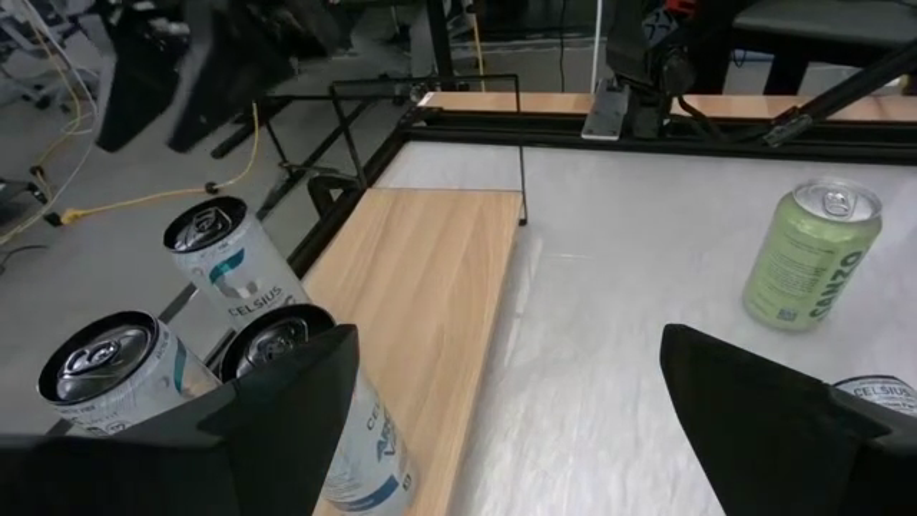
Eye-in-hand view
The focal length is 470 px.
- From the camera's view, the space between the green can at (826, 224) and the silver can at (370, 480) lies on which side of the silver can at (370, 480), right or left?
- Right
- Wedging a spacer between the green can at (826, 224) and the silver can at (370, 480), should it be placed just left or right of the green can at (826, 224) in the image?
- Left
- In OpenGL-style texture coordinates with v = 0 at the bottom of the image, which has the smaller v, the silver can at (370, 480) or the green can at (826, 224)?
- The silver can
